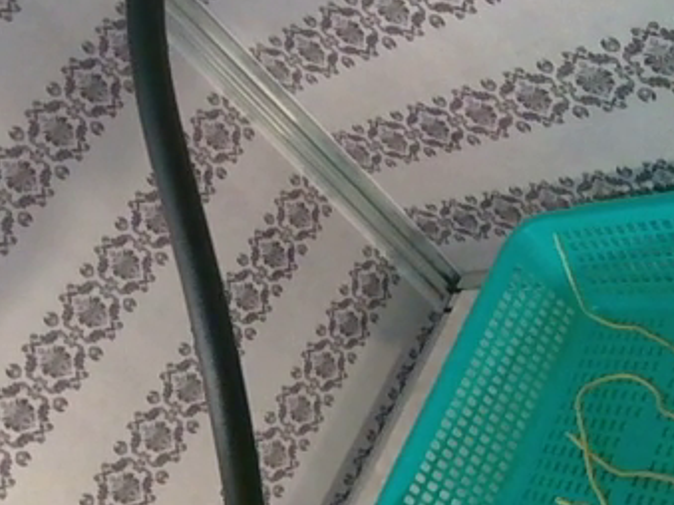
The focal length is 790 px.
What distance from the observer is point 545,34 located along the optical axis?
656 millimetres

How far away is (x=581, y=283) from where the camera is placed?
2.541ft

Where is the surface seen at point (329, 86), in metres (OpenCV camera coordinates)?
(-0.010, -0.174, 0.830)

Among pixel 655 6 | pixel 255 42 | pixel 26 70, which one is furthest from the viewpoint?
pixel 255 42

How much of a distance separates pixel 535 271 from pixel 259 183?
0.309m

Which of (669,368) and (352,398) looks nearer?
(669,368)

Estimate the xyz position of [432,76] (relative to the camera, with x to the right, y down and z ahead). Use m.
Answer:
(0.087, -0.165, 0.751)

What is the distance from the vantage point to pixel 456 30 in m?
0.694

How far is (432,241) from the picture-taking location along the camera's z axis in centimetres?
98.6

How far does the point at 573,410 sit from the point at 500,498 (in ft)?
0.332

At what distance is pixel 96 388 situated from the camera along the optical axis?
744mm

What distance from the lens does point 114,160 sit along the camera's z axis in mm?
770

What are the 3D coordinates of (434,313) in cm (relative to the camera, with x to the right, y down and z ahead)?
(12.2, 7.8, 102.9)

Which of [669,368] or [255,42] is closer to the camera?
[669,368]

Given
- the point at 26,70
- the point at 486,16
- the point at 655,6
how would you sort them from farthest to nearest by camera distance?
1. the point at 26,70
2. the point at 486,16
3. the point at 655,6

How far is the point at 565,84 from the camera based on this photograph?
0.689 metres

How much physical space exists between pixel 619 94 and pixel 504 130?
120mm

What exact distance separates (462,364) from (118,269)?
343mm

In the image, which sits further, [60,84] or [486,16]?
[60,84]

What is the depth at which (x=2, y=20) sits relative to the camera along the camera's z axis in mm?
706

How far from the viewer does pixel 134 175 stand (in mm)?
783

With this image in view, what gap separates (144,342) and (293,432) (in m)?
0.213

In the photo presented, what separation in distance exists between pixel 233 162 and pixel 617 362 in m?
0.431
